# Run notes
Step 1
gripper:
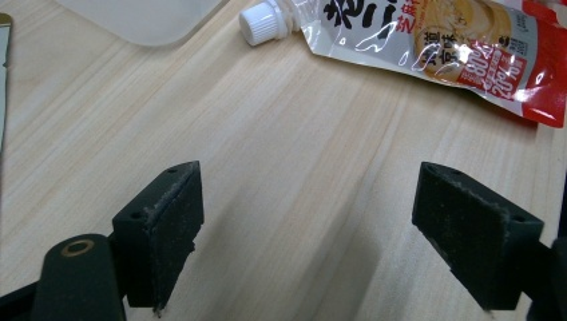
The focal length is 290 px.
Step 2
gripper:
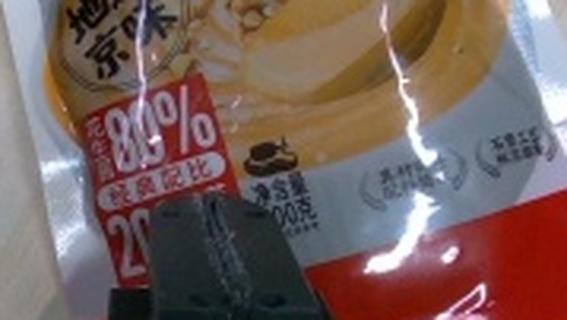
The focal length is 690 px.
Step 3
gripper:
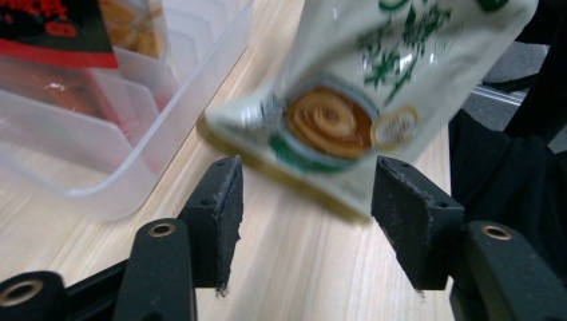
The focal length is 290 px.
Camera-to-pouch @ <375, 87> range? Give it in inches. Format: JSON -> {"estimate_in": 6.2}
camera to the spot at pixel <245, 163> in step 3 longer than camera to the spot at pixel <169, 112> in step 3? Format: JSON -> {"estimate": true}
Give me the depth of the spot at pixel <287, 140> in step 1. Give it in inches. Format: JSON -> {"estimate_in": 5.3}
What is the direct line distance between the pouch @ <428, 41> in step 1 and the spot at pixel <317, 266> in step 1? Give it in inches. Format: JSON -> {"estimate_in": 4.7}
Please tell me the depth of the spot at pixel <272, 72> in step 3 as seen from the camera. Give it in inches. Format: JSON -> {"estimate_in": 10.6}
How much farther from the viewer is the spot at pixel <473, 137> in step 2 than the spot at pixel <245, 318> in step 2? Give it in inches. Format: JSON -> {"estimate_in": 1.9}
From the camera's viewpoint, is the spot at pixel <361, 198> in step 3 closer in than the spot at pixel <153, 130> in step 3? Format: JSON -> {"estimate": false}
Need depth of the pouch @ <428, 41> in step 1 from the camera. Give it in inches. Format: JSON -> {"estimate_in": 5.6}
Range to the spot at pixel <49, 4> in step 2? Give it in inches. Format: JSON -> {"estimate_in": 4.8}
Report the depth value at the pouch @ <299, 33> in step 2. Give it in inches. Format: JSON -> {"estimate_in": 4.7}
